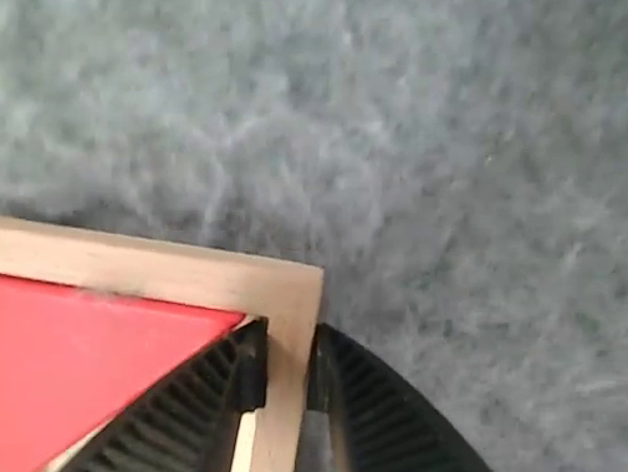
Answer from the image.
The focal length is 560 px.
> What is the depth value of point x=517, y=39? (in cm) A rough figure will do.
I'd say 12 cm.
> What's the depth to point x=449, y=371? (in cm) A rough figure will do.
It's about 14 cm away.
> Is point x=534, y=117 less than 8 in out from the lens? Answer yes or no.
Yes
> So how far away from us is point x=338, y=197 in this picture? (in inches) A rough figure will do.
5 in or so.
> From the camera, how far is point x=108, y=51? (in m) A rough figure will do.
About 0.12 m from the camera.
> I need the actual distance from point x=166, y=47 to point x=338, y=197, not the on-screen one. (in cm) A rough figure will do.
Looks like 5 cm.
